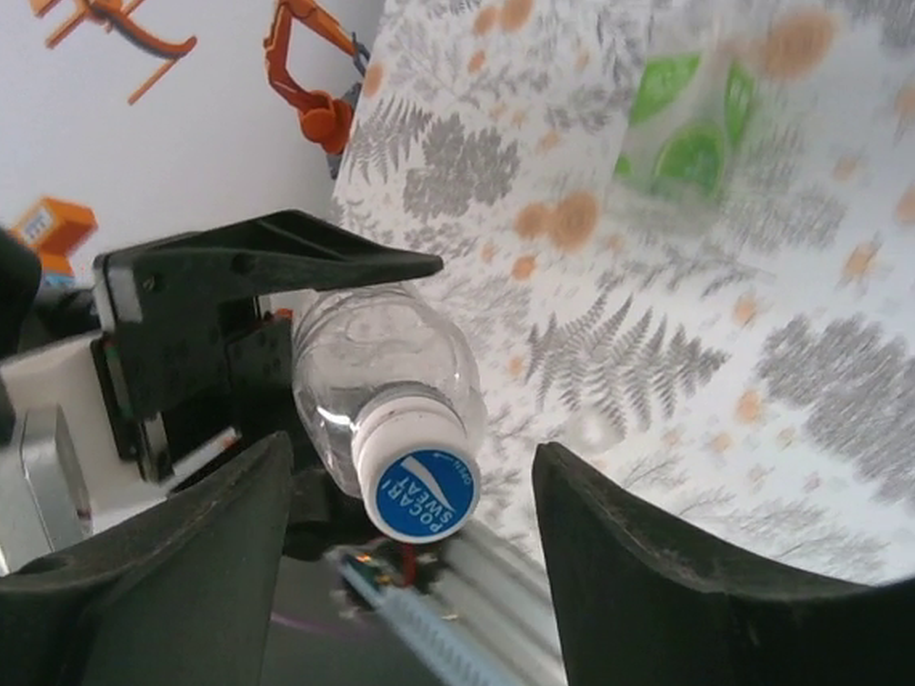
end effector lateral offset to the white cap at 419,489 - 2 mm right
